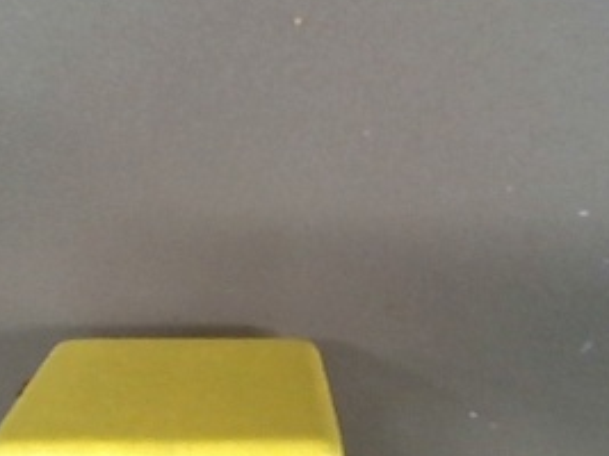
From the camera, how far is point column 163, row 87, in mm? 166 mm or so.
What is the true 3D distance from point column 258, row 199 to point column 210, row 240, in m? That's roughly 0.012 m.
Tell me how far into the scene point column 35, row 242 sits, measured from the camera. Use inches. I'd say 6.7 in.
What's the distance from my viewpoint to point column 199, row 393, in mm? 141 mm, roughly.
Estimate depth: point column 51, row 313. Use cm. Its depth is about 17.4 cm.
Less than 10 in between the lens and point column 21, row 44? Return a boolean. true
